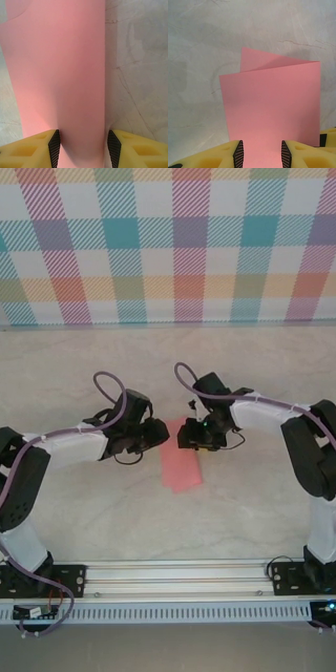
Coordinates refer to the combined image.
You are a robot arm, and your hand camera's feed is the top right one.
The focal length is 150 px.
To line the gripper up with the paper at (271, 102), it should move 0.3 inches right and 0.2 inches up.
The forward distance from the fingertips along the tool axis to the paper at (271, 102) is 1.9 inches.
